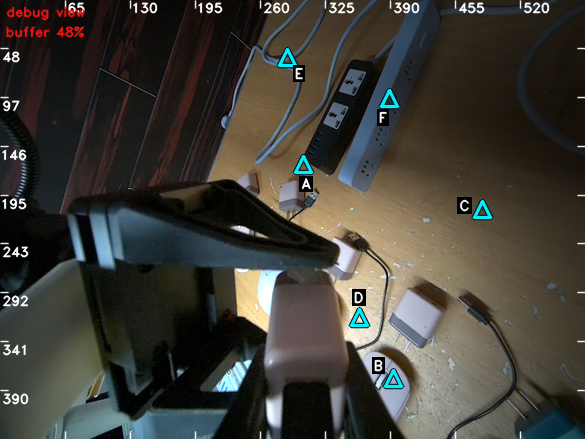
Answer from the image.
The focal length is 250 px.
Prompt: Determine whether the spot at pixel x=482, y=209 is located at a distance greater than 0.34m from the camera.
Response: Nope.

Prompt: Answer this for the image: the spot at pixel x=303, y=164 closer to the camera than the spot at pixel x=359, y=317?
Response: Nope.

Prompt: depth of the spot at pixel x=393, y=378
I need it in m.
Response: 0.267m.

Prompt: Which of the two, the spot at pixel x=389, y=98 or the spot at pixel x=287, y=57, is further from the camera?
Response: The spot at pixel x=287, y=57.

